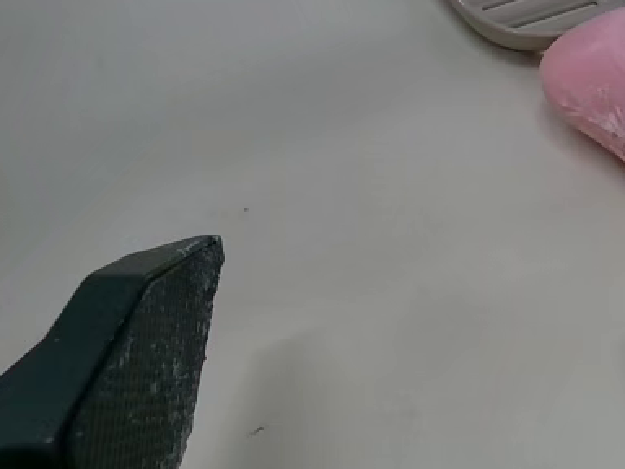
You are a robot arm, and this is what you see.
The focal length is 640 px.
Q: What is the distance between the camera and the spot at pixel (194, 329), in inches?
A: 3.6 inches.
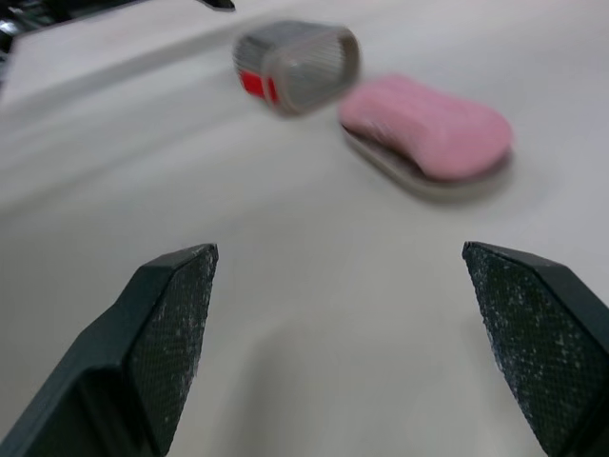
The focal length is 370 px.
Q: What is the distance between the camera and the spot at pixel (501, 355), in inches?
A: 3.3 inches.
